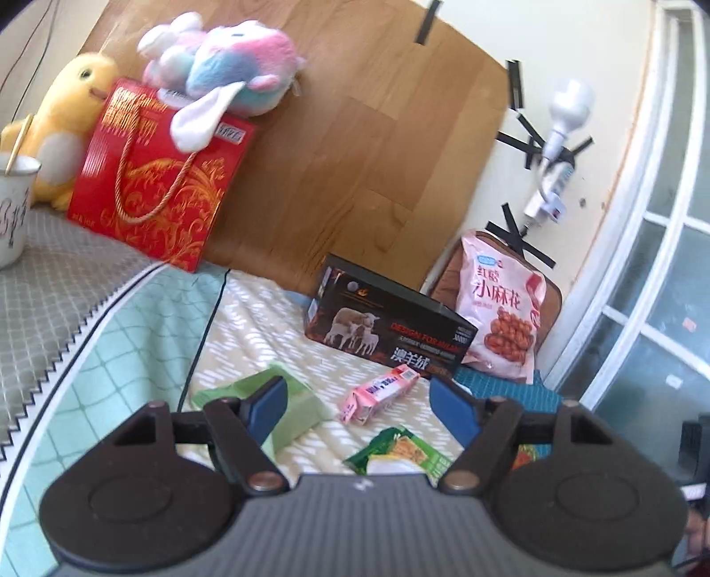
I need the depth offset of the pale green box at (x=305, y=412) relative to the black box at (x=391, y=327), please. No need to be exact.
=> -6 inches
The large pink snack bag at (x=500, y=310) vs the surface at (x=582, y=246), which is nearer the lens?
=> the large pink snack bag at (x=500, y=310)
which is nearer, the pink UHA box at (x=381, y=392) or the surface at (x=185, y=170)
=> the pink UHA box at (x=381, y=392)
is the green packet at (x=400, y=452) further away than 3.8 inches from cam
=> yes
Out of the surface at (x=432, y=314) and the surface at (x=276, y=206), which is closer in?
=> the surface at (x=432, y=314)
